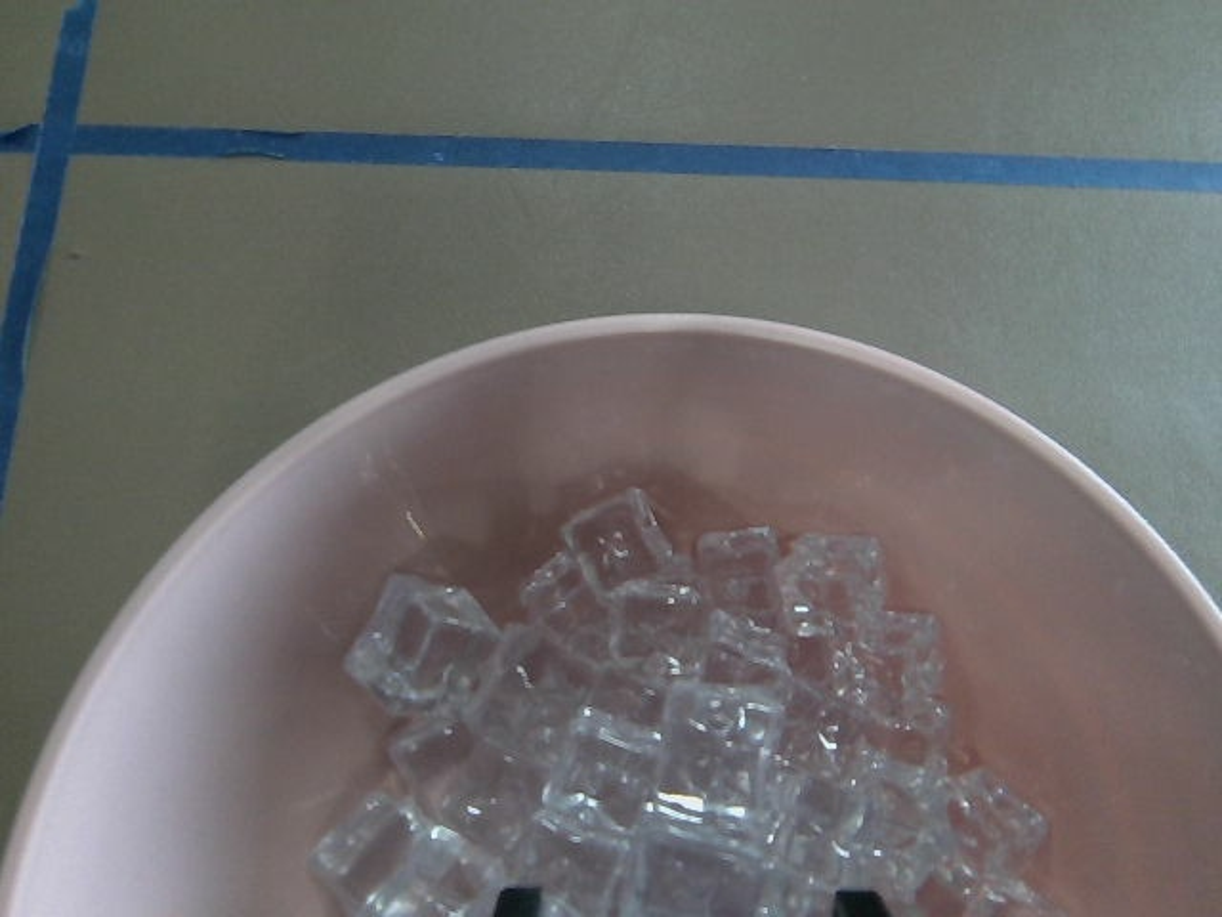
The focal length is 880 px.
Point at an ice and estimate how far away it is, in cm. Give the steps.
Location: (422, 650)
Endpoints: (388, 711), (456, 587)
Span in pixels = √((456 - 388)² + (711 - 587)²) = 141 px
Real span ≈ 3.1 cm
Distance from the camera = focal length · real span / span in pixels = 880 · 3.1 / 141 = 19.3 cm
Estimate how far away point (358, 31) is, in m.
0.275
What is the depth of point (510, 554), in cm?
20.8
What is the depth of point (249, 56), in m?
0.271
